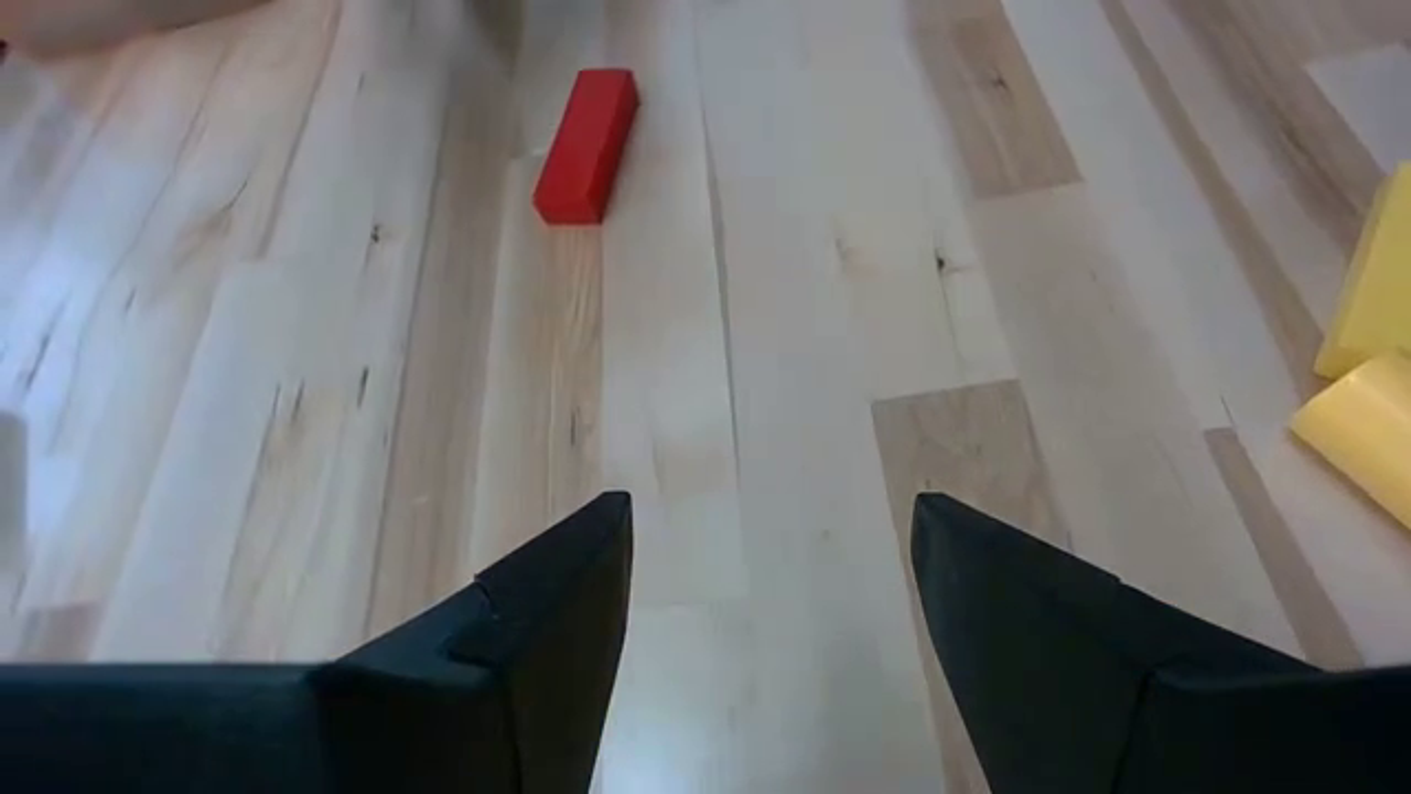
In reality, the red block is 3 cm wide.
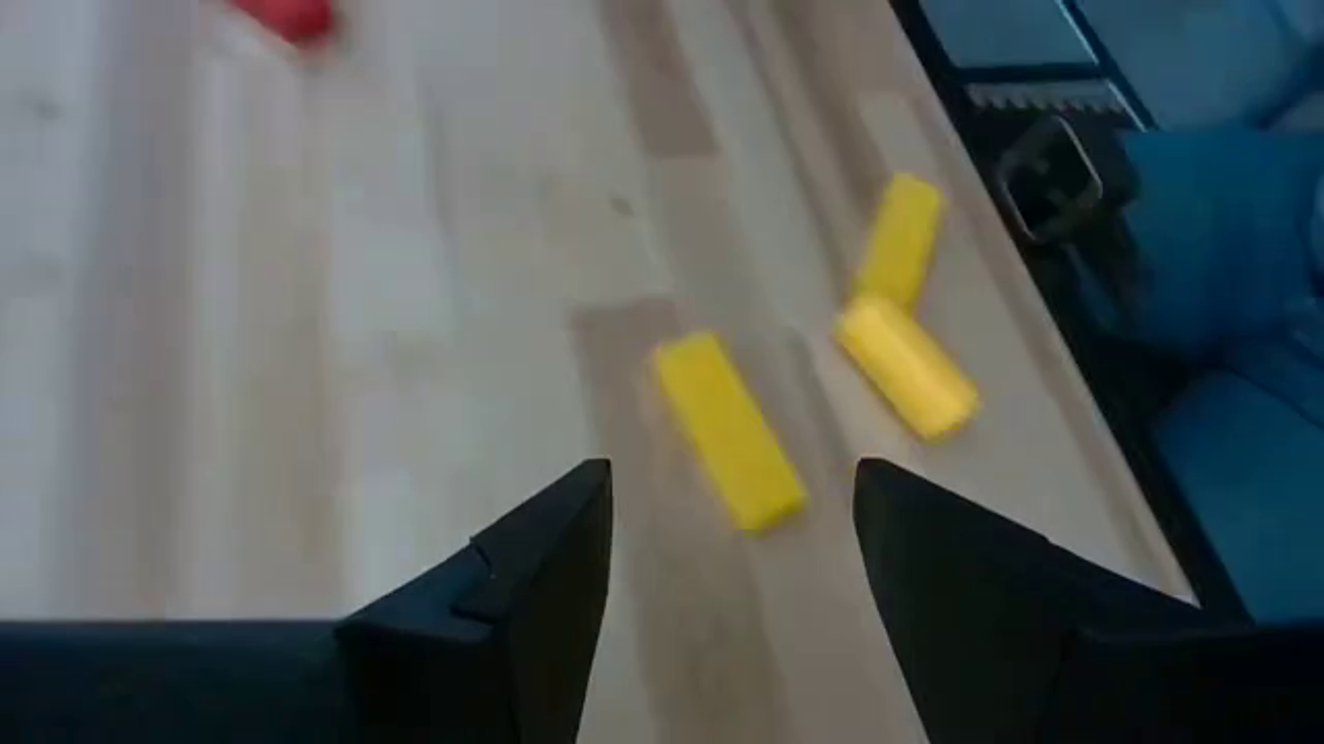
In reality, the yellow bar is 3 cm wide.
